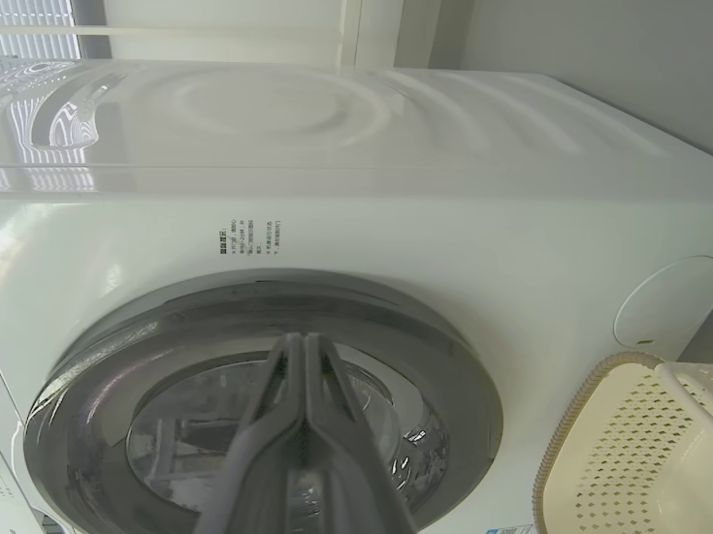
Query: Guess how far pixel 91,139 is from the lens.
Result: 365 mm.
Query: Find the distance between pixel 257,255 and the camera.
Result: 348 mm.
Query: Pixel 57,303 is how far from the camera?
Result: 339 mm.
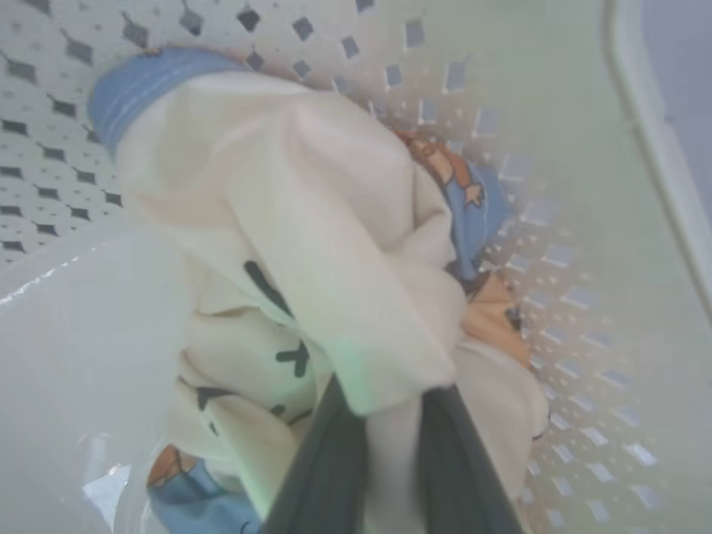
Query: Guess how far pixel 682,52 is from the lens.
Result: 190 mm.
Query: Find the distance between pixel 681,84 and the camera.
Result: 188 mm.
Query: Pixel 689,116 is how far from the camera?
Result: 188 mm.
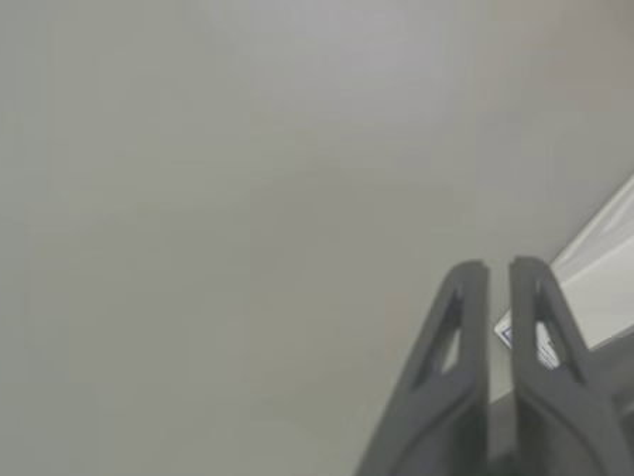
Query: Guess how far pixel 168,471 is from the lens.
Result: 675 mm.
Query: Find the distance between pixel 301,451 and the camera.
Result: 705 mm.
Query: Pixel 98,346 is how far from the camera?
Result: 702 mm.
